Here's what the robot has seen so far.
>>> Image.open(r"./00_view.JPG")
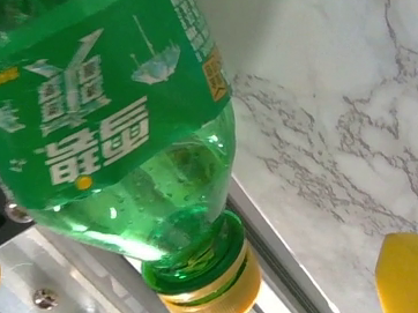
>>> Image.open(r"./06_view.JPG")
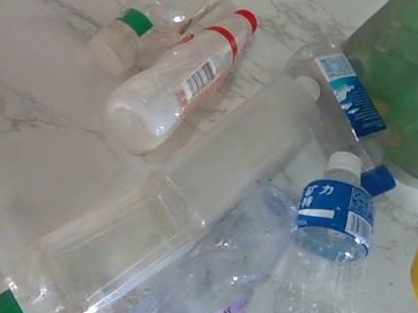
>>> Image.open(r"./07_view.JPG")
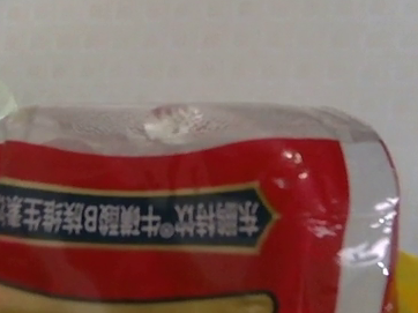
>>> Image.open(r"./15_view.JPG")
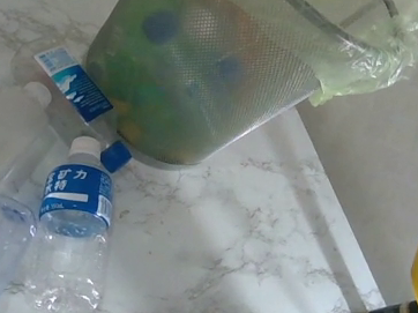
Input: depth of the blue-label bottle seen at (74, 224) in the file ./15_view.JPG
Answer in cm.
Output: Approximately 38.6 cm
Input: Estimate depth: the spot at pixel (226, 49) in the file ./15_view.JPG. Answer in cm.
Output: Approximately 39.4 cm
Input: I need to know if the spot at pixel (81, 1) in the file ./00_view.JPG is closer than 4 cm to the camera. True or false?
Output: False
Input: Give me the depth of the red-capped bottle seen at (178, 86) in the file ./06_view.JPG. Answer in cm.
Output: Approximately 35.5 cm
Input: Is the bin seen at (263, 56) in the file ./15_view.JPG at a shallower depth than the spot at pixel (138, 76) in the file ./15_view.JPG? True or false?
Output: True
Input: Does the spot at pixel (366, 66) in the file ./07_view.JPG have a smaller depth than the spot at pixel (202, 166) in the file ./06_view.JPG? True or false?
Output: False
